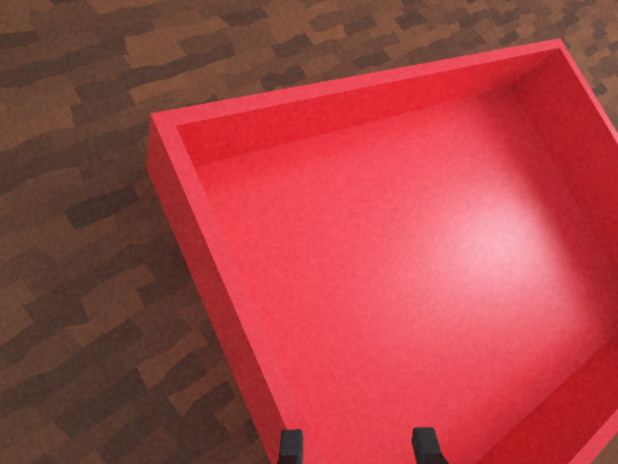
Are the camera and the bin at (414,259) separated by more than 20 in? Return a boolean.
False
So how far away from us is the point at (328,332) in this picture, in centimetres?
About 22.6 cm.
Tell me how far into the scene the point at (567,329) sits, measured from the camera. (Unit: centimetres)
About 29.5 cm.
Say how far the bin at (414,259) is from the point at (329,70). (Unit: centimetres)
About 14.3 cm.
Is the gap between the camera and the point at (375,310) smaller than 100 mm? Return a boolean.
False
